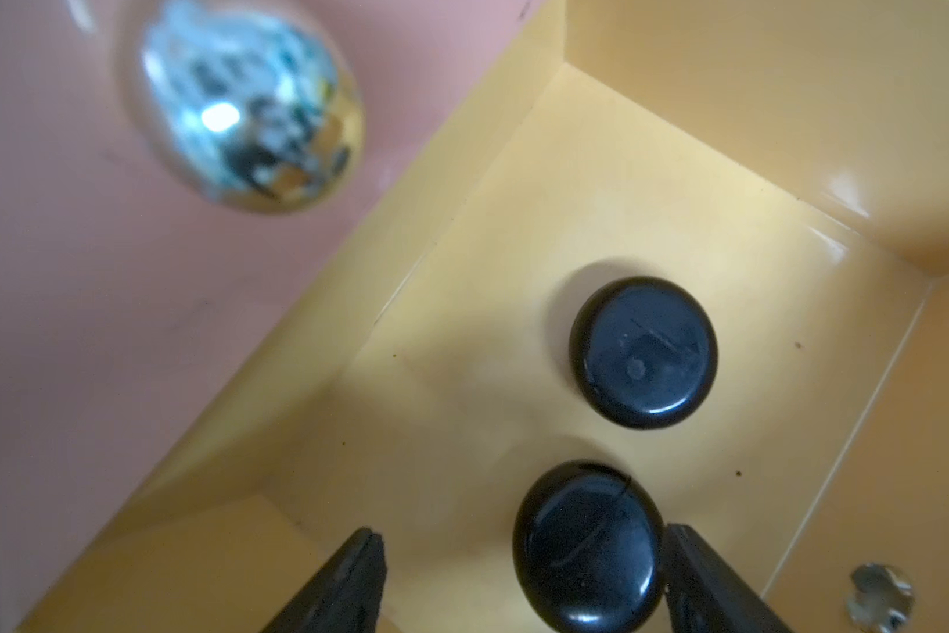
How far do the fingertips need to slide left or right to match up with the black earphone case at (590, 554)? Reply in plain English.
2.1 cm to the right, roughly.
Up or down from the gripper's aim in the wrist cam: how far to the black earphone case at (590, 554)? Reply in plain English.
2.5 cm down.
